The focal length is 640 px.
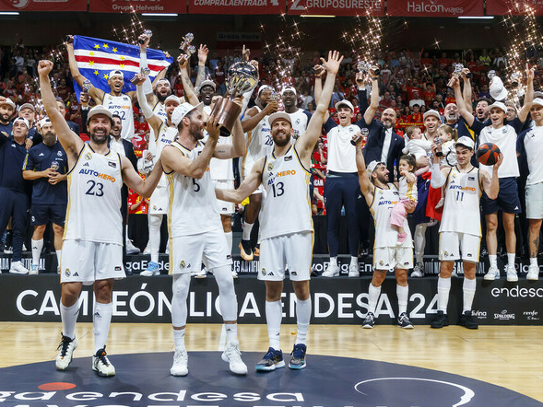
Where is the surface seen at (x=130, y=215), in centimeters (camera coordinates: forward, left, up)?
(1112, 244, -20)

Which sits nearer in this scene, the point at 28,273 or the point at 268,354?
the point at 268,354

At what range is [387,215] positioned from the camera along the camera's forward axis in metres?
9.02

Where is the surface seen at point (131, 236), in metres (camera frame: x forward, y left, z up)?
(11.28, 2.46, -0.57)

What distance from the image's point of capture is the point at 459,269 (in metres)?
10.3

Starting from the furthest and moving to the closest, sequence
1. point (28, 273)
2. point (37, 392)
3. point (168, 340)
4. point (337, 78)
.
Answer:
1. point (337, 78)
2. point (28, 273)
3. point (168, 340)
4. point (37, 392)

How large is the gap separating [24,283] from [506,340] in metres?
6.89

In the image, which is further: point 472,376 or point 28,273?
point 28,273

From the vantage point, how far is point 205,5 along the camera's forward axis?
68.4 feet

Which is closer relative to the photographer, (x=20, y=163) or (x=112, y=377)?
(x=112, y=377)

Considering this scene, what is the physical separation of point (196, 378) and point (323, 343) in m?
2.51

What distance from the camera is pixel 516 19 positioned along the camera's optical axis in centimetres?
2339

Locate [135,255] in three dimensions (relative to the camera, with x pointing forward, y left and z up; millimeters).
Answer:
(10133, 2148, -821)

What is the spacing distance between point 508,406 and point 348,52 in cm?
2117

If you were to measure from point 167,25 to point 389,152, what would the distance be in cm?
1782

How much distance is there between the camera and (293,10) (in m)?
20.8

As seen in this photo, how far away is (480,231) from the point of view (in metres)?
9.00

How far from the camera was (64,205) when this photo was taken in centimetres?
932

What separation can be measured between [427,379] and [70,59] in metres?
6.61

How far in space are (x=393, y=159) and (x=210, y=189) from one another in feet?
15.4

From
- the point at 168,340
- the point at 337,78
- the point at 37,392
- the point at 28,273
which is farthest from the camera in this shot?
the point at 337,78

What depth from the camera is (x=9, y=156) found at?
31.9 ft

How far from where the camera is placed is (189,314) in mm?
9493
